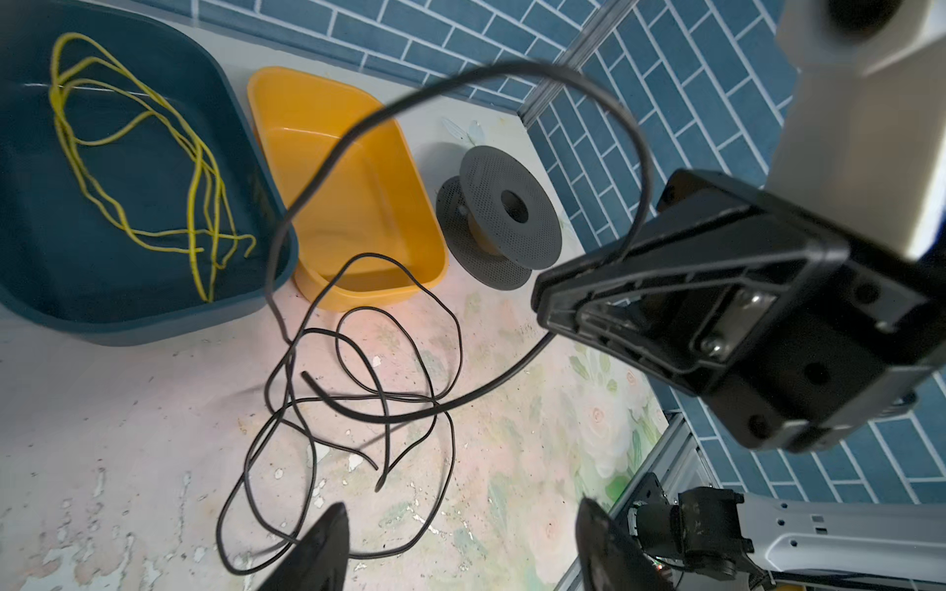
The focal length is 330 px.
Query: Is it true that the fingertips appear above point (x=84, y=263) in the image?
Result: no
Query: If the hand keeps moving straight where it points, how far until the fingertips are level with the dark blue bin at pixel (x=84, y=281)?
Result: 17.4 centimeters
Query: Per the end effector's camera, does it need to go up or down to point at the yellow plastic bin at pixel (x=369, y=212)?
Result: up
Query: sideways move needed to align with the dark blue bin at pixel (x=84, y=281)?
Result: 27.5 centimeters left
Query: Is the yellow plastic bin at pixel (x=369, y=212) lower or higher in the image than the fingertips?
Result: higher
